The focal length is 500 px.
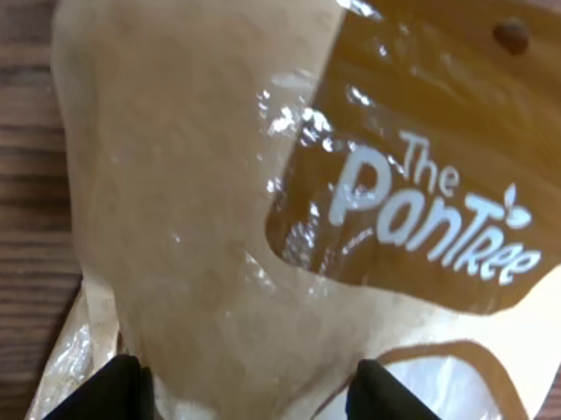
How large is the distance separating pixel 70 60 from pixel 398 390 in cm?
8.9

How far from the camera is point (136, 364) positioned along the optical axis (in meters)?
0.091

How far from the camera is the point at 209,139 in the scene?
0.288 feet

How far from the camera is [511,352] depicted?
4.89 inches

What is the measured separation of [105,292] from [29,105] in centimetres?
4.5

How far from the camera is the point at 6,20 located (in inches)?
3.91

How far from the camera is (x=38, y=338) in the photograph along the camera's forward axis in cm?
12.3

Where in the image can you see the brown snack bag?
[214,207]

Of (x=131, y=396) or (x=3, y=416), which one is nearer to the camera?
(x=131, y=396)

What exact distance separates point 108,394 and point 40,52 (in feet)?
0.238

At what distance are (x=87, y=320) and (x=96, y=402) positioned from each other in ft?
0.166

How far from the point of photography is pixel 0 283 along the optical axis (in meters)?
0.117

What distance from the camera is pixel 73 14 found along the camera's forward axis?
9.8 centimetres

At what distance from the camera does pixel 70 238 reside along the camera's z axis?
11.6cm

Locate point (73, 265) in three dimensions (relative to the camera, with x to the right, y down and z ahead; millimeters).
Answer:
(-51, 14, 118)

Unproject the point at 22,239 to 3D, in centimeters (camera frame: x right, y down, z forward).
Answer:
(-6.2, 0.7, 11.4)
